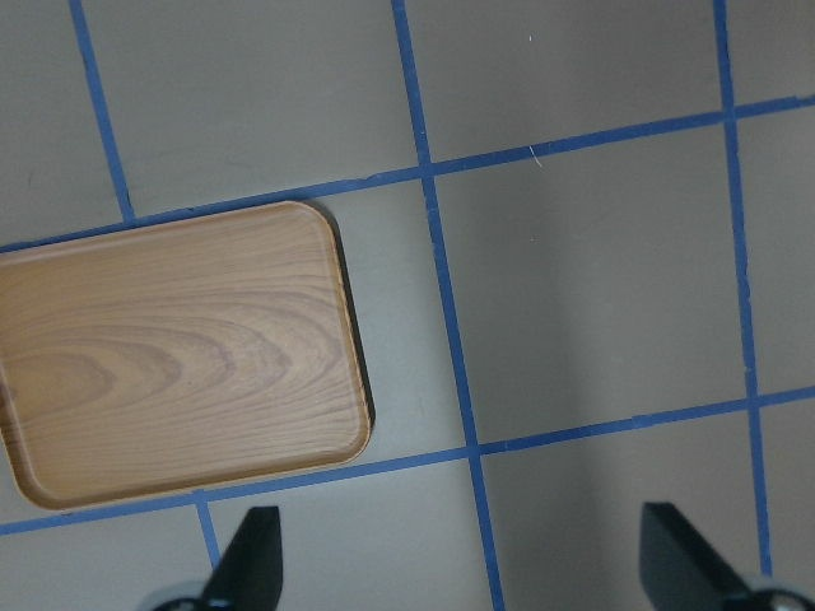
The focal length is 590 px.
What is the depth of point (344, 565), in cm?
52.7
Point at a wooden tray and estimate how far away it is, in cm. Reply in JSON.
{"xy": [180, 355], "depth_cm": 49.3}
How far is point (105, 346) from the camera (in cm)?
49.1
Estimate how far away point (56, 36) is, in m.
0.453
